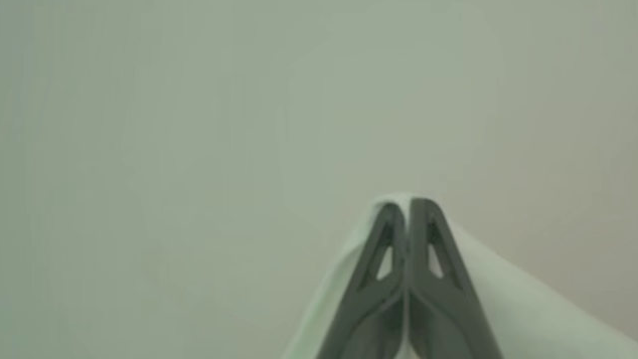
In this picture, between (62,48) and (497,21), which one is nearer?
(62,48)

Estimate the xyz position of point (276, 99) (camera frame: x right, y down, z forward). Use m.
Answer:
(-0.018, -0.036, 0.226)

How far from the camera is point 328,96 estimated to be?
246 millimetres

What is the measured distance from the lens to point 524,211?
0.276 m

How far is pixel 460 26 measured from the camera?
255 mm

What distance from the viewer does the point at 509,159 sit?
26.6cm

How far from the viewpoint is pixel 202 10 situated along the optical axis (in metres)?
0.225

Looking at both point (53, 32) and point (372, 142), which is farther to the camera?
point (372, 142)

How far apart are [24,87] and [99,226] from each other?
0.062 meters

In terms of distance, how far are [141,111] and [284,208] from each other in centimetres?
7.2

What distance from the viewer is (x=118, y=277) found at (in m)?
0.217

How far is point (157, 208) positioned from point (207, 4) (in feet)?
0.299

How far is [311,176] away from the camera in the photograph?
24.6 cm

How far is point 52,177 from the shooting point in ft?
0.701

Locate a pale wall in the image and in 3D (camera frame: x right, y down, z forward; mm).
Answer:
(57, 71), at (-104, -43, 217)

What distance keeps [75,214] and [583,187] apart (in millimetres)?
272

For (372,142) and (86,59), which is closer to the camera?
(86,59)

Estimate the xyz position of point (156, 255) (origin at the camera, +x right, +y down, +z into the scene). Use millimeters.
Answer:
(-68, 33, 220)
